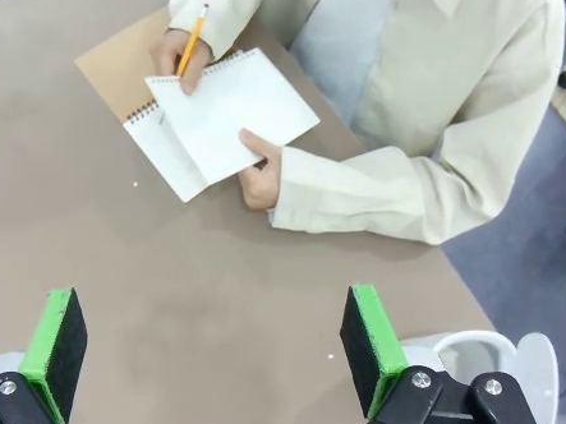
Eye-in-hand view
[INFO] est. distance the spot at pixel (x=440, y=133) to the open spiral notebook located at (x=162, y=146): 364mm
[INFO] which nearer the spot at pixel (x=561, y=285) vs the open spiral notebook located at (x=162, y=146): The open spiral notebook located at (x=162, y=146)
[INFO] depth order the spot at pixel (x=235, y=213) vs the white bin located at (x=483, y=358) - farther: The spot at pixel (x=235, y=213)
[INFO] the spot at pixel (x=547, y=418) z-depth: 345mm
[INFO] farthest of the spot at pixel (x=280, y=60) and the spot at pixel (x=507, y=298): The spot at pixel (x=507, y=298)
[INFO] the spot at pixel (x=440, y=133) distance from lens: 576mm
